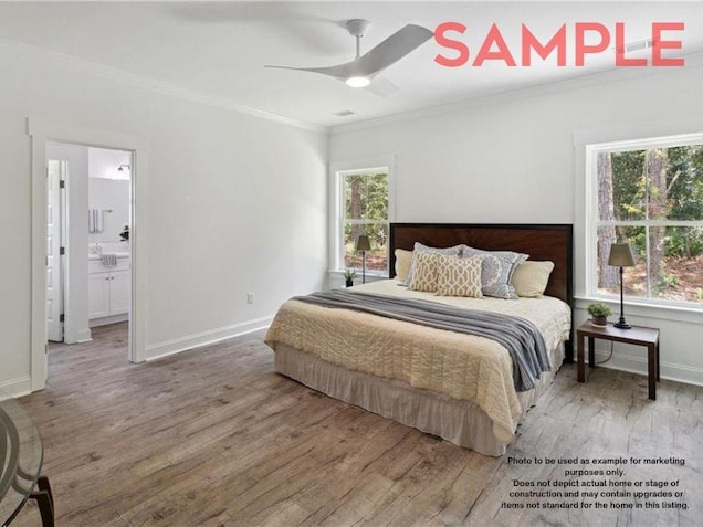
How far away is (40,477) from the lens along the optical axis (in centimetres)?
149

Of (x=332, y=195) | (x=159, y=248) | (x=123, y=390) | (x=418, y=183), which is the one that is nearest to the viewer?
(x=123, y=390)

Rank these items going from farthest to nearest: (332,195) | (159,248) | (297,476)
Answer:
(332,195) > (159,248) > (297,476)

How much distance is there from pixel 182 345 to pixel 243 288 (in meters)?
0.97

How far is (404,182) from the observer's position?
16.7 feet

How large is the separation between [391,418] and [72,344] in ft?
12.8

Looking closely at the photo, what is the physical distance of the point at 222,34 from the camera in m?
2.90

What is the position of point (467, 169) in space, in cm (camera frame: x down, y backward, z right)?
(-107, -455, 131)

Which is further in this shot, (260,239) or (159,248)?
(260,239)

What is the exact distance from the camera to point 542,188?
4047 mm

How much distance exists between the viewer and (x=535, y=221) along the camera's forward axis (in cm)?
410

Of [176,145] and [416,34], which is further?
[176,145]

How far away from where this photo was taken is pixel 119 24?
9.07ft

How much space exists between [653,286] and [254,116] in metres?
4.53

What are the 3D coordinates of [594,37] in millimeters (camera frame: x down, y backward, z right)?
(-1669, -2951, 1786)

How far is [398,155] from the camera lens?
16.8 feet

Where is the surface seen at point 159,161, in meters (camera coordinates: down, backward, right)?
(-1.01, -3.96, -1.89)

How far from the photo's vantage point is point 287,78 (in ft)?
12.5

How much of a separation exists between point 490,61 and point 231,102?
2.75m

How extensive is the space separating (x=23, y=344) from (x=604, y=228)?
16.8 feet

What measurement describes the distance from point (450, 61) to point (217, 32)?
6.15 feet

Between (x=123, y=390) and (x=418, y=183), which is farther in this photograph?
(x=418, y=183)

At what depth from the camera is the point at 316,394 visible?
318 centimetres
